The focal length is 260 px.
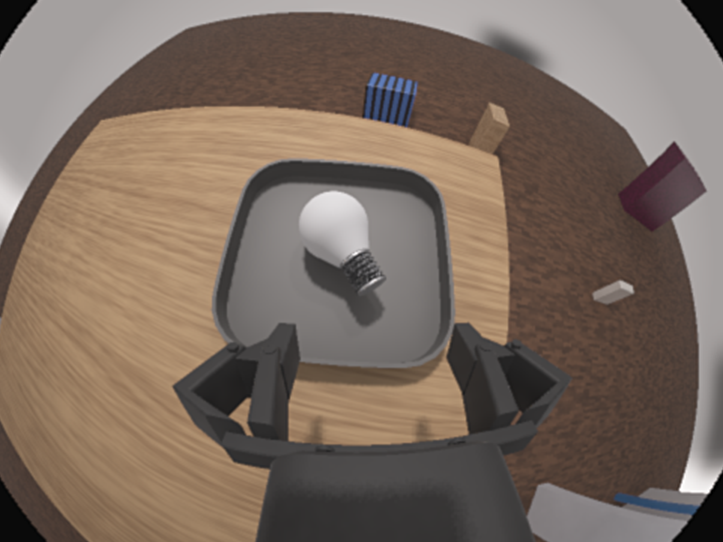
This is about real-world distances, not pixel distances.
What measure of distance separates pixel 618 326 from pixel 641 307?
0.50 meters

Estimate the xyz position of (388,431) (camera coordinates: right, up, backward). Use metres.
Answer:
(0.022, -0.128, -0.179)

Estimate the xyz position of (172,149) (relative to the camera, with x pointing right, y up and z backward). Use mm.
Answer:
(-267, 170, -268)

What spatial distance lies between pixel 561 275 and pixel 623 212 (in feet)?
4.91

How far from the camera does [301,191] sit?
248 millimetres

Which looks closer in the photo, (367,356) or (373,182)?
(367,356)

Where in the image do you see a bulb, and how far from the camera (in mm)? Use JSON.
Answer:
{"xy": [341, 237], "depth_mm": 180}

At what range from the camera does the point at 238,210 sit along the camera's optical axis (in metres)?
0.21

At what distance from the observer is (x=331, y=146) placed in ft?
0.92

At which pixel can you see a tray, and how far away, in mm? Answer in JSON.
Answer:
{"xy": [319, 290], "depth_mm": 214}

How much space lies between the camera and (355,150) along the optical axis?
0.915 ft

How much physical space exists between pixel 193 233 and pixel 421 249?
0.753ft

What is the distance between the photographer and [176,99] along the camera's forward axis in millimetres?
1538

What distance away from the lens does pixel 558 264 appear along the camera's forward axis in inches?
47.61

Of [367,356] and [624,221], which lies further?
[624,221]

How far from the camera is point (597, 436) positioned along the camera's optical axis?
84.3 cm

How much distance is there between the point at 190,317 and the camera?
19.6cm

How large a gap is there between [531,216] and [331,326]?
1569mm

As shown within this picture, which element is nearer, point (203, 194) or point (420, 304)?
point (420, 304)
